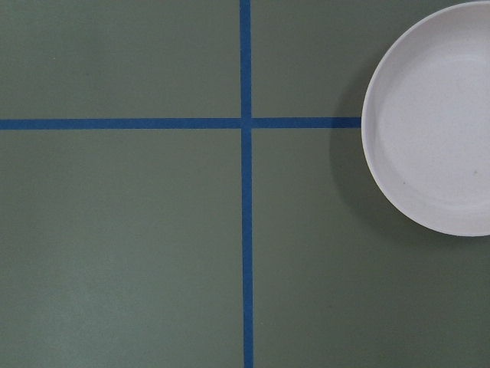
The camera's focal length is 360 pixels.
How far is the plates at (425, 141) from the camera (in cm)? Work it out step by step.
True span ~ 16.7 cm
Edge pixels: (425, 17), (425, 227)
Apparent span = 227 - 17 = 210 px
Depth = focal length * true span / apparent span = 360 * 16.7 / 210 = 28.6 cm
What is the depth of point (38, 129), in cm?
33.5
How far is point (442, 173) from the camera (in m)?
0.312
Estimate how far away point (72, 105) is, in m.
0.329
